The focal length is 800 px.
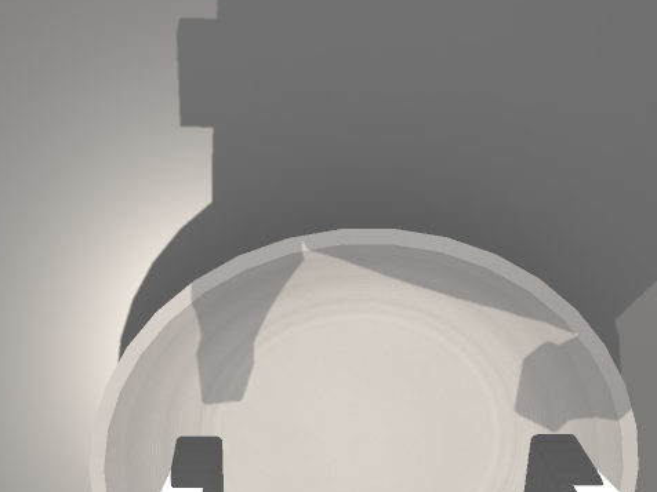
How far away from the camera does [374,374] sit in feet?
0.57

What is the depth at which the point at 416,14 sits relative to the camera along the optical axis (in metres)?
0.15

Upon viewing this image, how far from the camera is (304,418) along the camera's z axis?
0.578 ft

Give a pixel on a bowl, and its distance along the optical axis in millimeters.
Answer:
[362, 412], 176 millimeters

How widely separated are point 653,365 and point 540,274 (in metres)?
0.03

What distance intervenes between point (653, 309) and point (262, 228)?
8.5 centimetres

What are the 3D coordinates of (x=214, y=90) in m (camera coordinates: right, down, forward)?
(-0.023, -0.031, 0.157)

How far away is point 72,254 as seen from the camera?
166 mm

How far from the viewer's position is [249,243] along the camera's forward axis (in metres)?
0.17

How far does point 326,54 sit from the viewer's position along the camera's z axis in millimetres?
155

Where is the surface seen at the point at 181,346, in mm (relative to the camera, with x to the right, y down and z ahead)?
(-30, 20, 160)

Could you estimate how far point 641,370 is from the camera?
0.18 meters

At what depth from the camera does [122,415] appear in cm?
15.9
